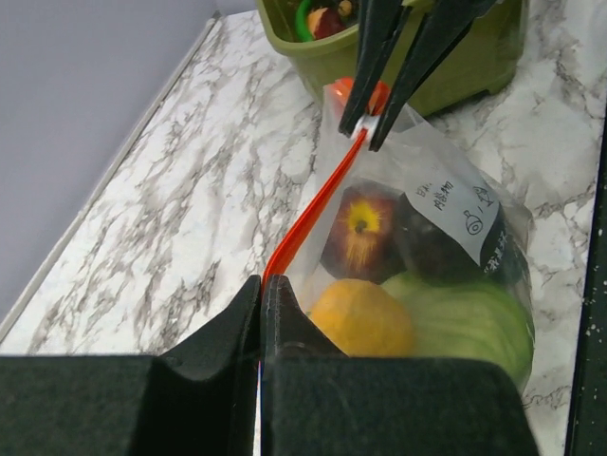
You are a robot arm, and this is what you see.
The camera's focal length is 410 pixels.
Question: Need depth of the spot at pixel (78, 433) from the camera.
Answer: It's about 2.9 cm away.

Question: Let me know how far beyond the spot at pixel (570, 169) the spot at pixel (9, 85) sits along the viewing direction.
Answer: Just about 19.9 cm.

Question: What is the distance between the spot at pixel (23, 267) and the spot at pixel (78, 433), measured point to point?
Answer: Just about 77.1 cm.

Question: what is distance of the spot at pixel (564, 218) to the camera
Answer: Maybe 38.0 cm.

Question: Who is nearer to the camera, the spot at pixel (209, 366) or the spot at pixel (509, 22)?
Answer: The spot at pixel (209, 366) is nearer.

Question: Can you tell how far the spot at pixel (23, 267) is from the camera?
Answer: About 65.5 cm.

